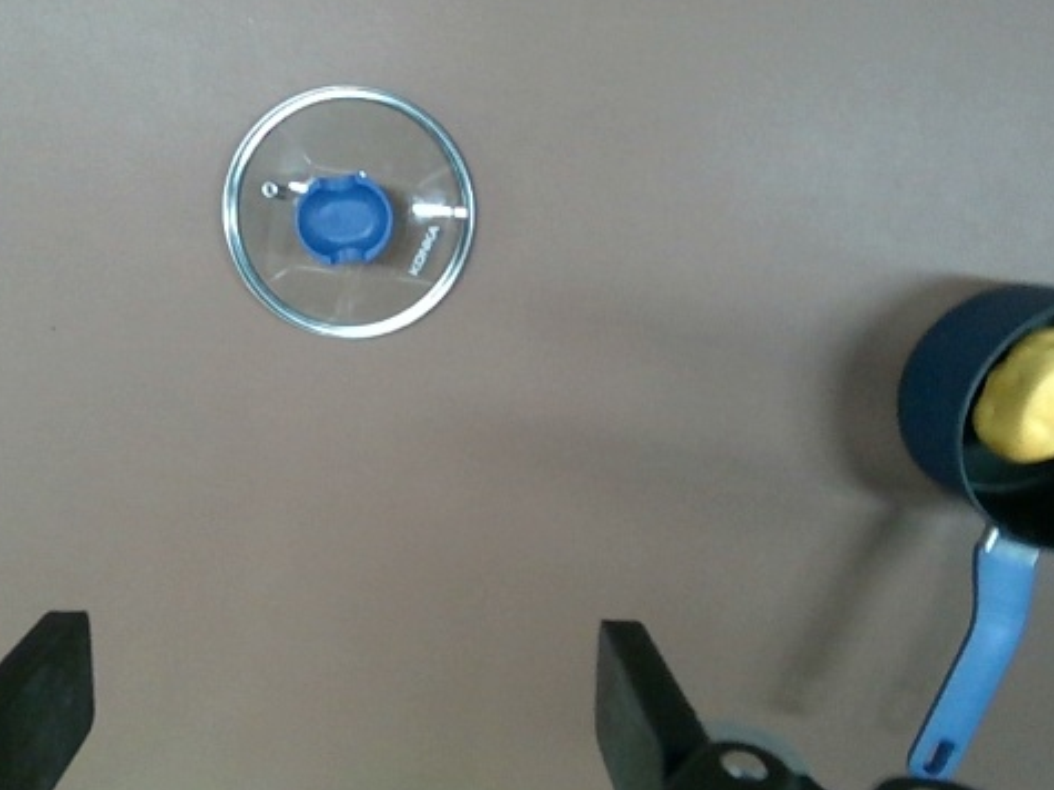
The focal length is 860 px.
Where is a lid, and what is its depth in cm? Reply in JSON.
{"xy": [351, 211], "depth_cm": 54.6}
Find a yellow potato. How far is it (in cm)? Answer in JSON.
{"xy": [1041, 400], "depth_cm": 55.4}
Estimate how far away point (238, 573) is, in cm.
65.3
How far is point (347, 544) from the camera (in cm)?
64.6
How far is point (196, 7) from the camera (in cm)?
57.2
